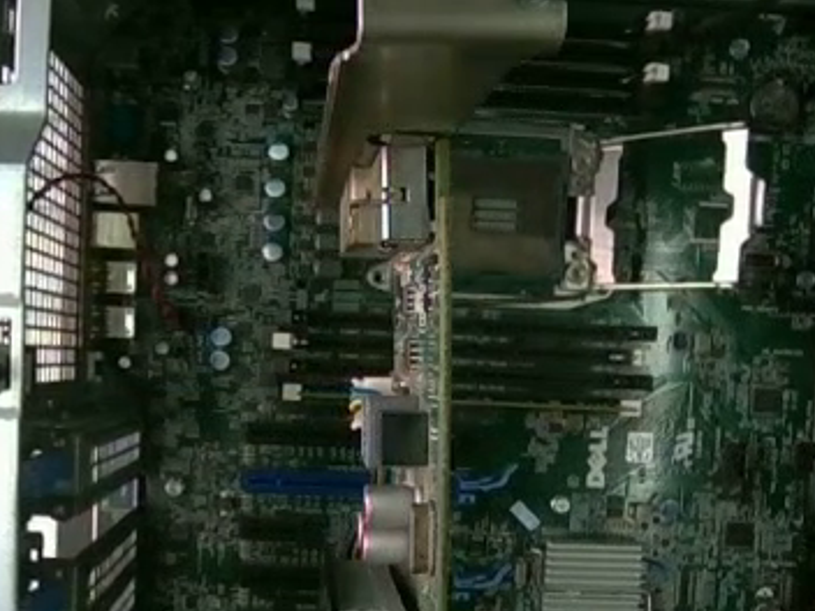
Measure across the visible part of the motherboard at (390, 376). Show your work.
Real size ≈ 29.8 cm
Endpoints: (112, 375), (813, 378)
Size in pixels = √((813 − 112)² + (378 − 375)²) = 701 px
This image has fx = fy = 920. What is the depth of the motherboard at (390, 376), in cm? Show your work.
Distance = focal length × real size ÷ size in pixels = 920 × 29.8 ÷ 701 = 39.1 cm
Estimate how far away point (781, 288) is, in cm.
38.5
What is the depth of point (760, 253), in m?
0.377
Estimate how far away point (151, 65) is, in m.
0.378
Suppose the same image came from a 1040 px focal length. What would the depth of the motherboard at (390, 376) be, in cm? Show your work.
Distance = focal length × real size ÷ size in pixels = 1040 × 29.8 ÷ 701 = 44.2 cm
